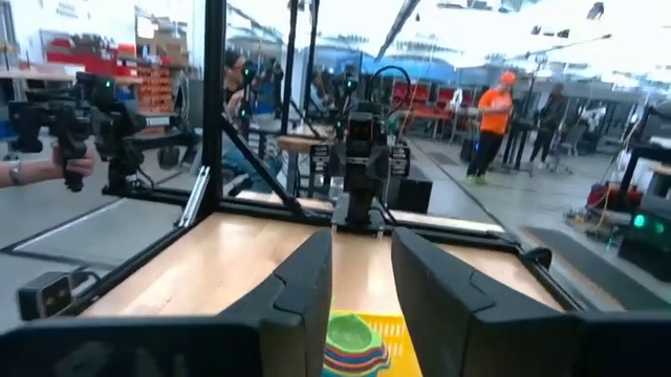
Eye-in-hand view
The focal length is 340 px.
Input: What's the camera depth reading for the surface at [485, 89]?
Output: Maybe 4.98 m.
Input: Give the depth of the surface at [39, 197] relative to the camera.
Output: Roughly 2.81 m.
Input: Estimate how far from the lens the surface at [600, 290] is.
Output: Depth: 2.29 m.
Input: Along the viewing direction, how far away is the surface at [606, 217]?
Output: I'd say 3.48 m.
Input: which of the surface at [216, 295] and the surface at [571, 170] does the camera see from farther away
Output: The surface at [571, 170], it's more distant.
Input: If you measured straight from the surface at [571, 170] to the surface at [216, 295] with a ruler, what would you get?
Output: roughly 5.70 m
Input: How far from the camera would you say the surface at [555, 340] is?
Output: 0.04 m, roughly.
